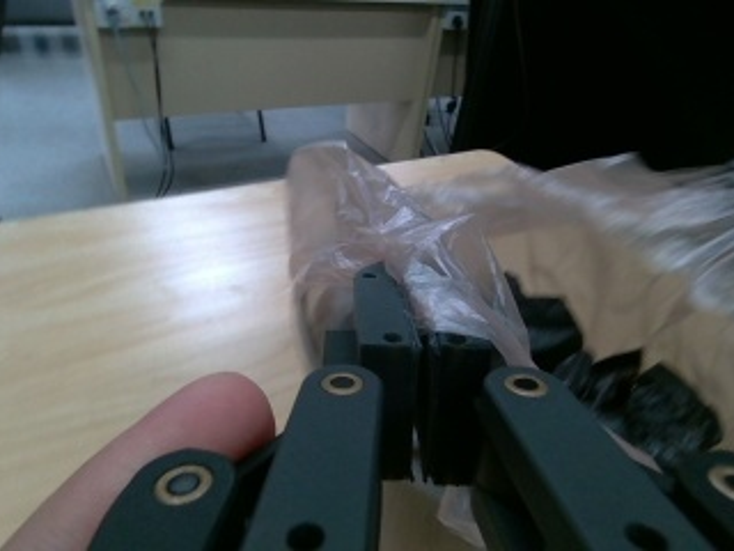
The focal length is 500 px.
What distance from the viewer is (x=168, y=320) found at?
0.37 m

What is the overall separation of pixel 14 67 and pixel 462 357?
3.43m

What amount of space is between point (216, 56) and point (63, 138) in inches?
39.03

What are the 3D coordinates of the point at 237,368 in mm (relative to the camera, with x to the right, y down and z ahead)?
(-89, 64, 341)

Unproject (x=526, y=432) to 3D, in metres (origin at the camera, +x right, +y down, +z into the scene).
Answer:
(0.020, 0.020, 0.062)

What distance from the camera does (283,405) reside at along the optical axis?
320mm

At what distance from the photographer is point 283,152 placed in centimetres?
220.7

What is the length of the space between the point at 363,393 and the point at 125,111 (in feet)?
5.45

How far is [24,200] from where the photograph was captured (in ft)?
5.39

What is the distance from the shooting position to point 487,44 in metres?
1.38

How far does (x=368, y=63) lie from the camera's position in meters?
1.75

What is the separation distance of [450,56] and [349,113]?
2.367ft

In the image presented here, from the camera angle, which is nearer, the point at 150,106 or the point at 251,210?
the point at 251,210

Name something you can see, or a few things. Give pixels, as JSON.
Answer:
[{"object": "film", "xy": [388, 226]}]

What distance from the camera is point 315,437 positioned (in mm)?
61

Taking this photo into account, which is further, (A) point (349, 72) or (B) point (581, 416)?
(A) point (349, 72)

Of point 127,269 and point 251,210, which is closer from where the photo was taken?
point 127,269

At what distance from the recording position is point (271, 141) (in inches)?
90.47
